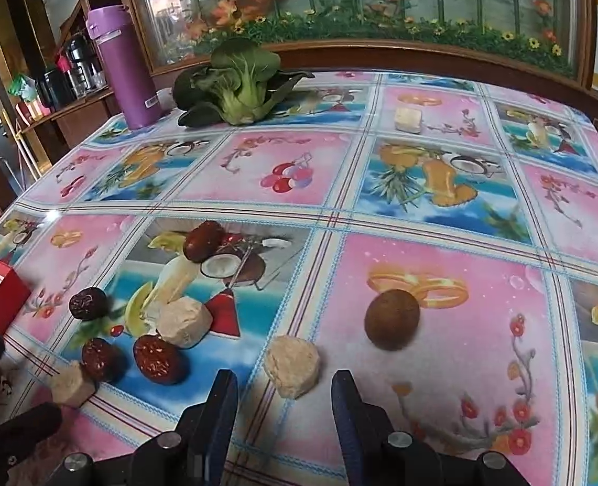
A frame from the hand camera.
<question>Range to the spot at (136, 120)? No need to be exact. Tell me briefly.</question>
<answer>It's roughly 17 in from the lens.</answer>
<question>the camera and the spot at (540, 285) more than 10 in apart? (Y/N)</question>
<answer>N</answer>
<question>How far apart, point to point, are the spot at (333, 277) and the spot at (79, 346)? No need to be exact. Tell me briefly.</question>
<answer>6 in or so.</answer>
